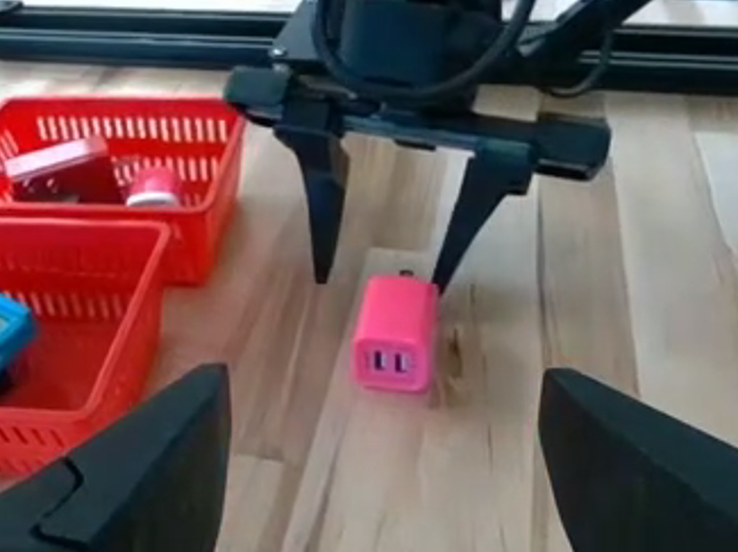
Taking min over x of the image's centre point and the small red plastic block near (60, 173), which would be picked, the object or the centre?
The object
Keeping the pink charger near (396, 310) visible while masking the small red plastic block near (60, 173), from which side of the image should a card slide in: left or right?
Left
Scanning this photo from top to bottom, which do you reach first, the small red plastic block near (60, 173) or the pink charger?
The small red plastic block
